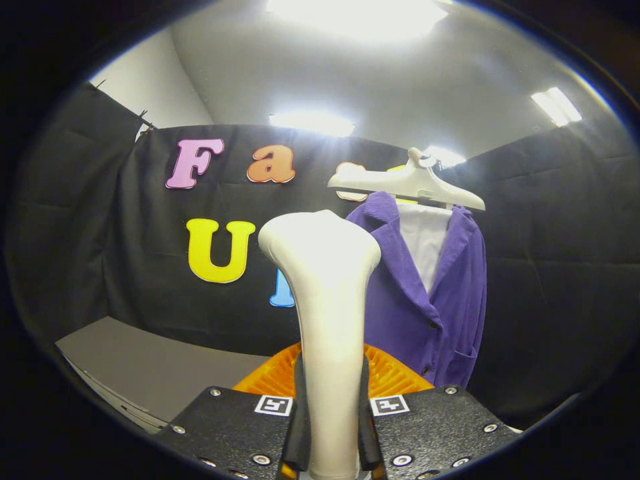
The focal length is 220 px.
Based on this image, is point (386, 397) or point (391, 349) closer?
point (386, 397)

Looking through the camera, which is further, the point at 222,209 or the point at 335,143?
the point at 335,143

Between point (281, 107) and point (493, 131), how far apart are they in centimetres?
252.3

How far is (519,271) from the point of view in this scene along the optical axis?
1.778ft

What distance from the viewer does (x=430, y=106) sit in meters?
1.675

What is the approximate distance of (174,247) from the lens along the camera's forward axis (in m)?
0.788

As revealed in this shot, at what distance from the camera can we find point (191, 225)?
0.826 metres

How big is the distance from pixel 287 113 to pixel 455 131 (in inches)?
79.78

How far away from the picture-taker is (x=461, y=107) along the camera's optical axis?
152.3cm

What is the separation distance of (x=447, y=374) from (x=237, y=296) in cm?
79.4

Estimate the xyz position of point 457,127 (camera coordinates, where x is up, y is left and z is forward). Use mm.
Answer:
(1563, -1593, 1875)

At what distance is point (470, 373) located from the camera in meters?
0.310

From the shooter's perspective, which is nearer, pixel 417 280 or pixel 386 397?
pixel 386 397

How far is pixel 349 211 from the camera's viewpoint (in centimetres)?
96.3

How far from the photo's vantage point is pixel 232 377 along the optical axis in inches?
12.90

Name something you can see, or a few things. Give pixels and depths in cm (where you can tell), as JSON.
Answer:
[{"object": "white shirt", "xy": [427, 241], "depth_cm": 38.1}, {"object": "white garment steamer", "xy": [327, 313], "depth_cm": 11.4}, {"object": "white hanger", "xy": [410, 183]}, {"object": "grey tabletop", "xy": [153, 369]}, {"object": "purple corduroy jacket", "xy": [433, 293], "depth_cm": 34.4}]

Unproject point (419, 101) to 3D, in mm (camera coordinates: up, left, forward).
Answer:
(1674, -991, 1654)

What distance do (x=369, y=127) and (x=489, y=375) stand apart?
2.807 m
